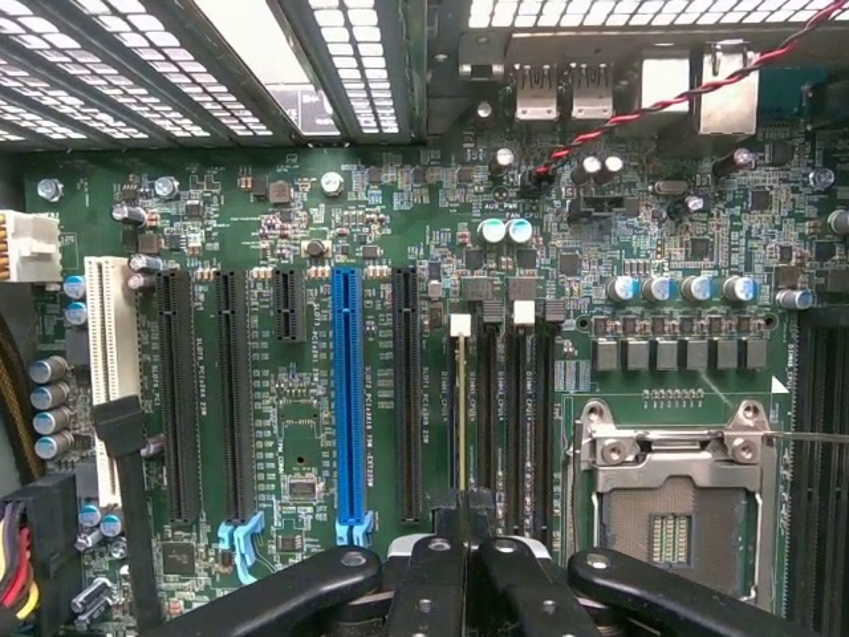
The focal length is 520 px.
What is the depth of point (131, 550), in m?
0.182
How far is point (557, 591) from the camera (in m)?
0.083
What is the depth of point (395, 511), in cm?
19.3
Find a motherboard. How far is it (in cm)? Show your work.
Position in the image: (354, 335)
Endpoints: (44, 389), (794, 362)
Span in pixels = √((794 - 44)² + (389 - 362)²) = 750 px
Physical span ≈ 26.9 cm
Depth = focal length × physical span / span in pixels = 520 × 26.9 / 750 = 18.7 cm
